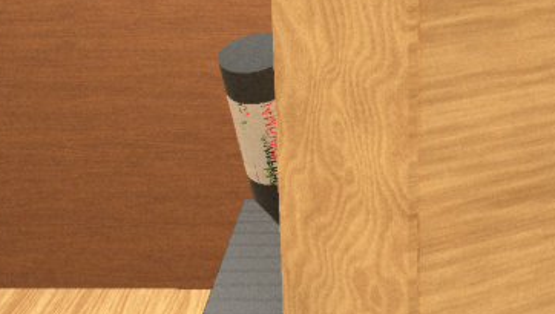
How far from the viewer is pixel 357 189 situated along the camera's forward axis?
0.863m

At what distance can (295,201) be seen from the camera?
3.142 feet

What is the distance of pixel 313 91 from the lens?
35.35 inches

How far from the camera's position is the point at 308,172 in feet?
3.043

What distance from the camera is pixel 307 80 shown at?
90.4 cm

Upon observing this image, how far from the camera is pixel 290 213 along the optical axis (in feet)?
3.179
